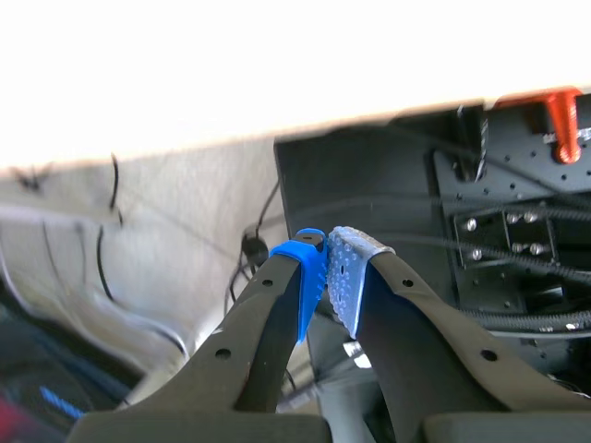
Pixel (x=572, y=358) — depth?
38.2cm
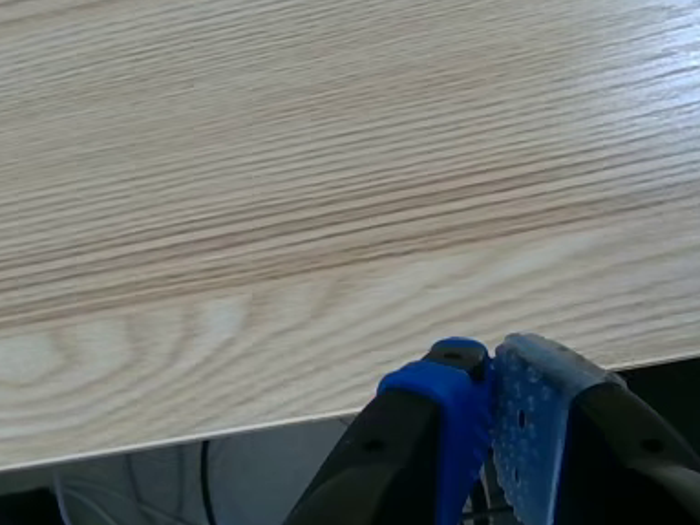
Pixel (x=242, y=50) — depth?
20.1cm
